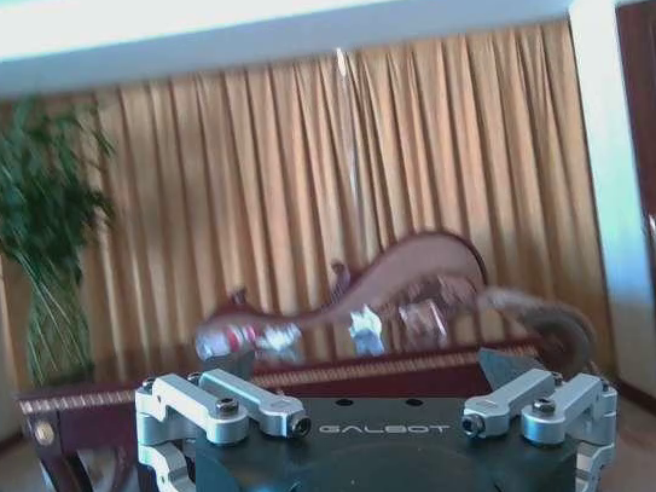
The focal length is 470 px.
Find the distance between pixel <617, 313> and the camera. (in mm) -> Roughly 2591 mm from the viewpoint.
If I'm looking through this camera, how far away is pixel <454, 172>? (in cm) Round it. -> That's 318 cm.
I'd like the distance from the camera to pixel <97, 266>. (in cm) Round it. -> Approximately 332 cm.
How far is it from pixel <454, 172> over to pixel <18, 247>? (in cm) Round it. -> Roughly 264 cm in a straight line.
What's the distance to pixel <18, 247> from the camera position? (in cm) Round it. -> Roughly 257 cm.
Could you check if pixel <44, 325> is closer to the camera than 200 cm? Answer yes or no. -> no
